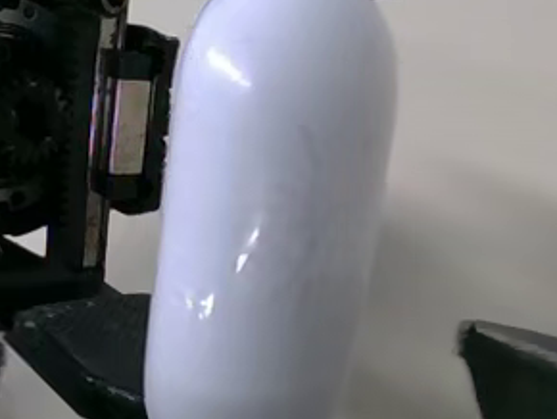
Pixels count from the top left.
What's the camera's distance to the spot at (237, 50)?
Maybe 7.1 cm.
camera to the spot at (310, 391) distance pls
The spot at (310, 391) sits about 7.3 cm away.
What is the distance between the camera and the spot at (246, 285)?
Around 6.9 cm.
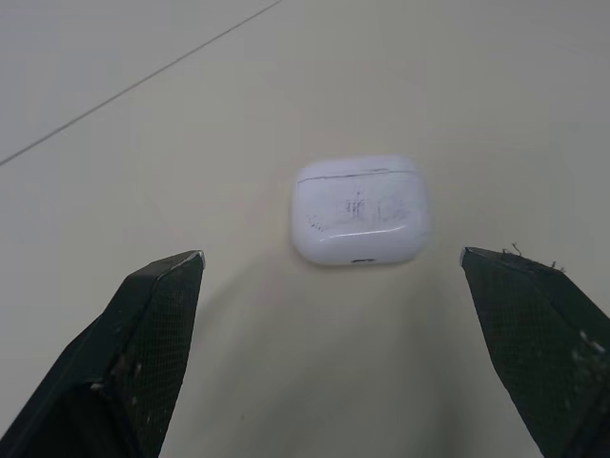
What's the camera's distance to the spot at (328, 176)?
Maybe 13.4 cm.
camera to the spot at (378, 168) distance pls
The spot at (378, 168) sits about 13.2 cm away.
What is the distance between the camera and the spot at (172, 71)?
Around 22.1 cm.
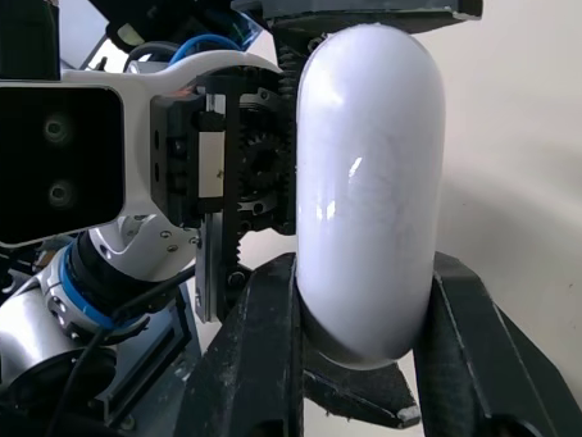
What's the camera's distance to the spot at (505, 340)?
Maybe 6.5 cm.
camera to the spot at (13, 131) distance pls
The spot at (13, 131) sits about 12.7 cm away.
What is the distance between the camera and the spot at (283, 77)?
Around 15.2 cm.
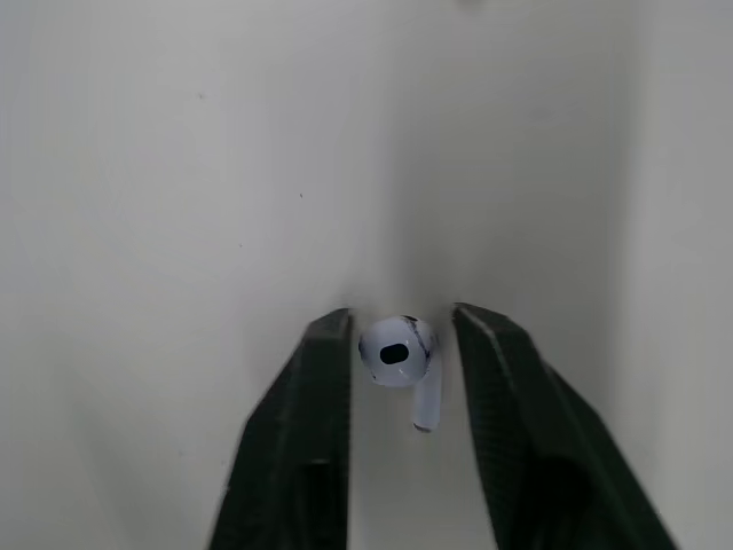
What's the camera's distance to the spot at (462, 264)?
Maybe 9.9 cm.
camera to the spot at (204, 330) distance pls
The spot at (204, 330) sits about 10.6 cm away.
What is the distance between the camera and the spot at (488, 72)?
Around 8.4 cm.
